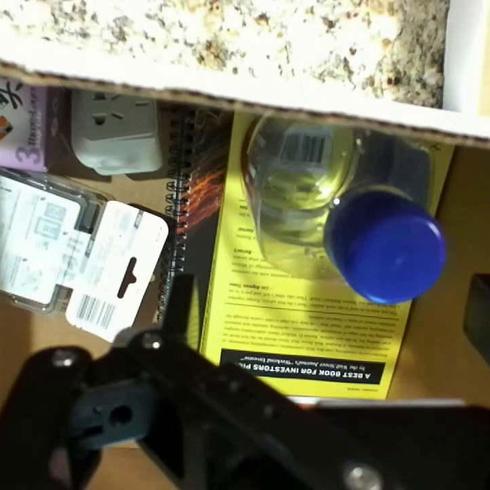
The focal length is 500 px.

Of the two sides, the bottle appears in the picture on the right.
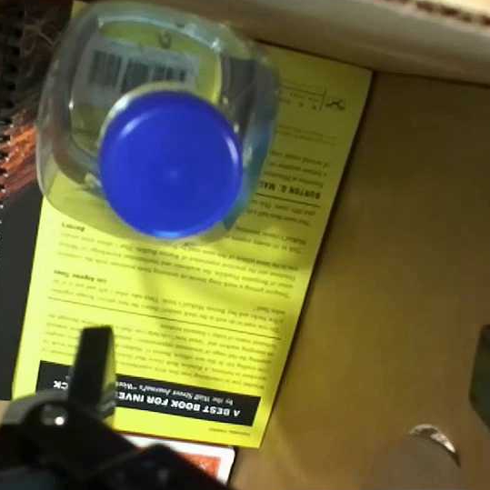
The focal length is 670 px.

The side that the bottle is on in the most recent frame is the left.
